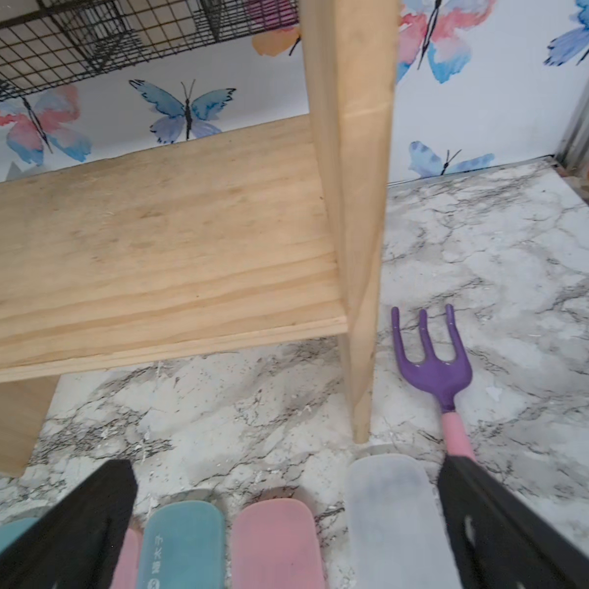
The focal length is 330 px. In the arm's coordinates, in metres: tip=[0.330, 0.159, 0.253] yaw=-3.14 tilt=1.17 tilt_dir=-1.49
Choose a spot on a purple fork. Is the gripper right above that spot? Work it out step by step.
Purple fork: at (434, 361)
Going straight down, the gripper lands at: (336, 554)
Offset right in the image ~ 0.119 m
Offset up in the image ~ 0.155 m
Image right, in the arm's axes = (cos(yaw), sin(yaw)) = (cos(-3.14), sin(-3.14)) = (-1.000, -0.002)
Image up, in the arm's axes = (-sin(yaw), cos(yaw)) = (0.002, -1.000)
Move = offset right * image right + offset up * image up = 0.119 * (-1.000, -0.002) + 0.155 * (0.002, -1.000) = (-0.119, -0.155) m
Goal = tip + move = (0.330, 0.159) + (-0.119, -0.155) = (0.211, 0.004) m
Distance to move = sqrt((-0.119)**2 + (-0.155)**2) = 0.195 m
Lined up (within 0.02 m)? 0.195 >= 0.02, so no
